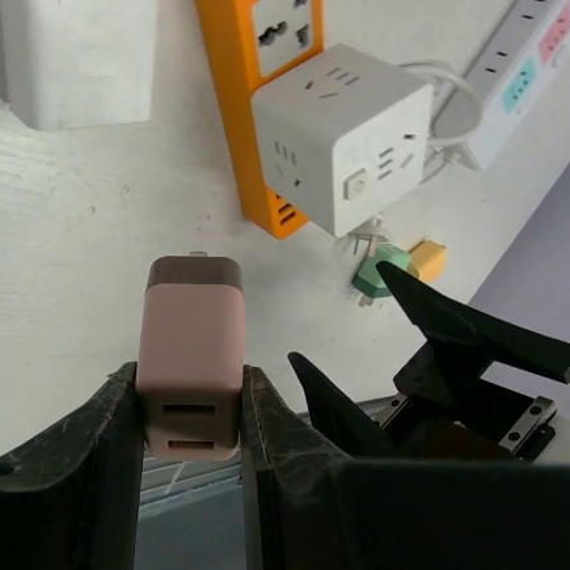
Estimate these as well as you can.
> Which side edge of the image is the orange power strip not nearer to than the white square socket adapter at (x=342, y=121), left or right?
Right.
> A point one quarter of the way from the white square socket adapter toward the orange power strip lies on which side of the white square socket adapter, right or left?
Left.
